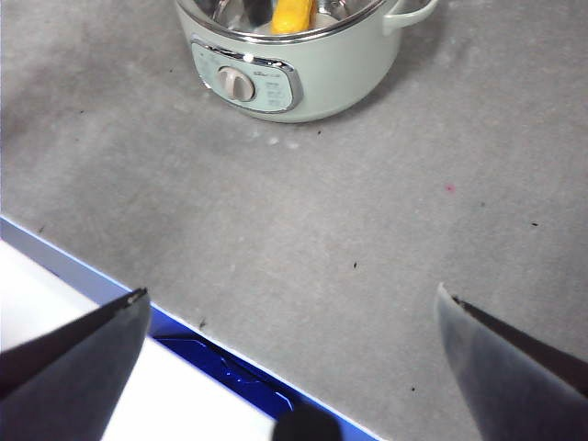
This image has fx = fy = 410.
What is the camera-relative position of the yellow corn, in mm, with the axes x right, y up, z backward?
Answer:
-11, 209, -435
